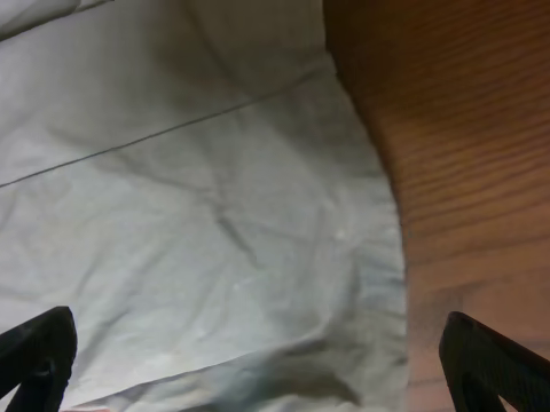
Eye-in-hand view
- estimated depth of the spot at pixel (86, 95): 17.8 cm
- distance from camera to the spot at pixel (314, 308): 20.2 cm
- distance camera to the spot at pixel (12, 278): 20.1 cm
